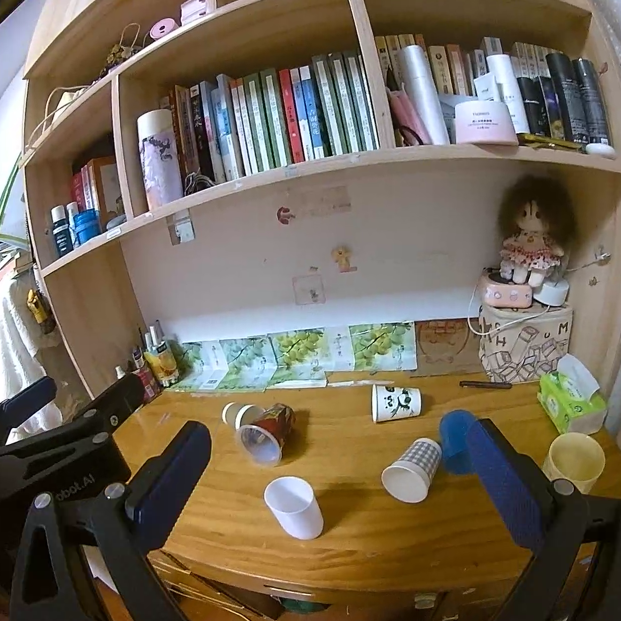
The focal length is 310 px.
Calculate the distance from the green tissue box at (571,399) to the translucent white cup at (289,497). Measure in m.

0.479 m

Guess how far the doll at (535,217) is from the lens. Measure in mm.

470 mm

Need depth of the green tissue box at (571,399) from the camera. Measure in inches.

16.2 in

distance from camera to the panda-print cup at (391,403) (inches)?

21.1 in

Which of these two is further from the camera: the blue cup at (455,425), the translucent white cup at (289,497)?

the blue cup

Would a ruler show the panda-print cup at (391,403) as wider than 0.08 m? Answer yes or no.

no

